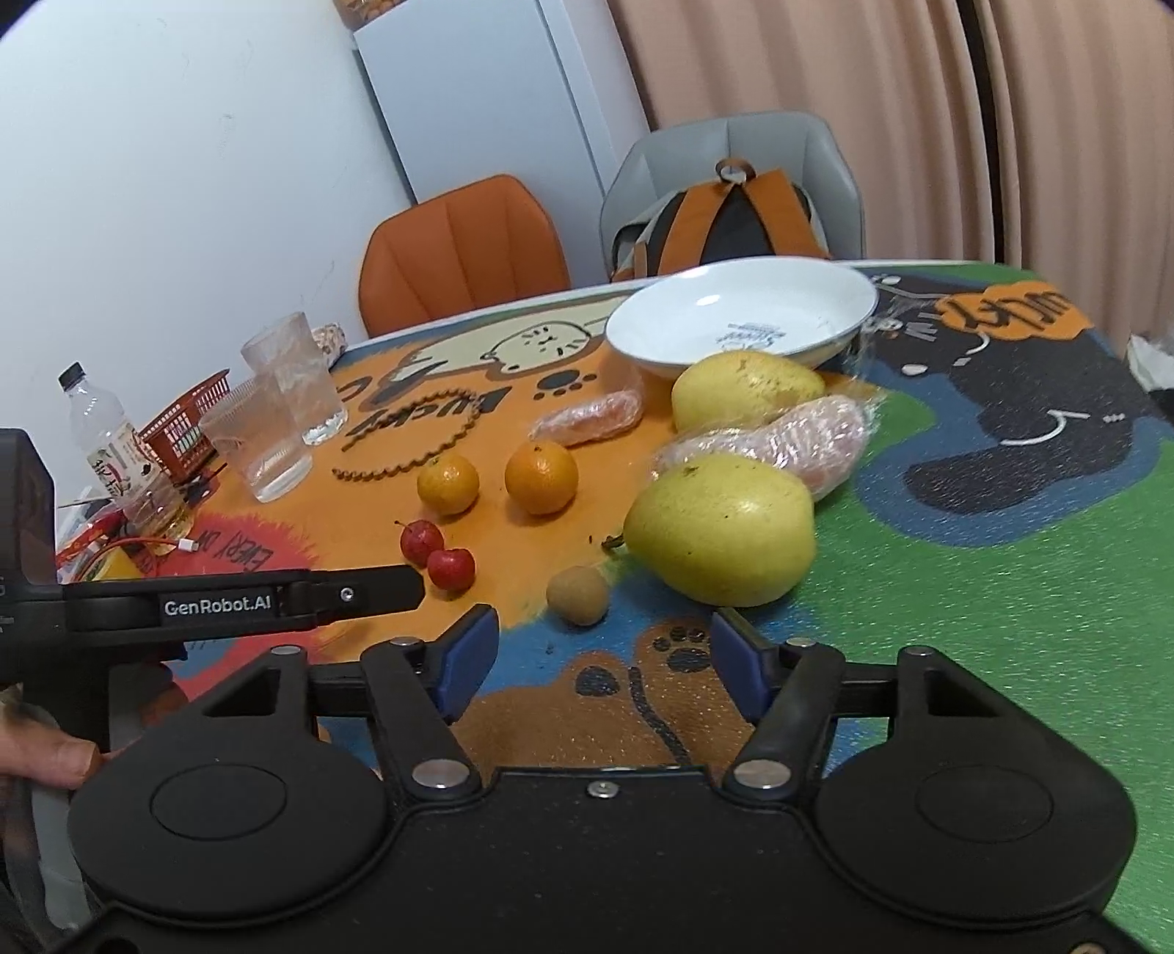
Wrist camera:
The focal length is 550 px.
Dragging the red basket at (177,439) to the left in the image: away from the centre or toward the centre? Answer: away from the centre
Moving rightward in the image from the small brown round fruit at (577,594), is the gripper heading toward or away from the bottle at (132,478)? Answer: away from
If a person looks straight into the lens, is the small brown round fruit at (577,594) on their right side relative to the bottle at (132,478)? Answer: no
